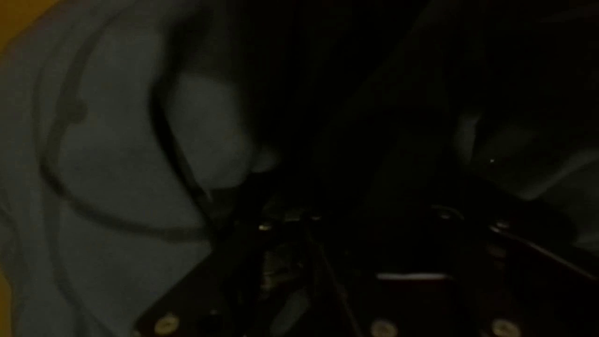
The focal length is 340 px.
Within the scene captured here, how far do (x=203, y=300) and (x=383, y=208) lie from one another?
67 millimetres

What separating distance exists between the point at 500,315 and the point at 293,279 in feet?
0.224

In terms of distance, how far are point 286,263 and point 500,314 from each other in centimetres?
5.7

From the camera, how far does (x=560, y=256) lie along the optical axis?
9.8 centimetres

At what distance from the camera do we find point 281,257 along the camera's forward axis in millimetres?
103

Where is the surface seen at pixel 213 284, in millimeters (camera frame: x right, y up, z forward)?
(-24, -31, 92)

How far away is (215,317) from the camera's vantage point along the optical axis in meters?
0.084

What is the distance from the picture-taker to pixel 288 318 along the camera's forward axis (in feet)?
0.367

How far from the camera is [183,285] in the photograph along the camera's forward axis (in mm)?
91

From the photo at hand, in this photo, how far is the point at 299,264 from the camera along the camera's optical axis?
12.0cm

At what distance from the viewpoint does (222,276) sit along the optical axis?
0.310ft

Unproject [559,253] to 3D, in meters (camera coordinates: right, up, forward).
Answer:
(0.074, -0.024, 0.099)

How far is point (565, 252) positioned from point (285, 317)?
86 mm

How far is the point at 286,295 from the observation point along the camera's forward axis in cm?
11.9

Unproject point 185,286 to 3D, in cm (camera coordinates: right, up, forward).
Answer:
(-3.1, -3.1, 9.1)

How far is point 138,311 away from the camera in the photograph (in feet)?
0.502
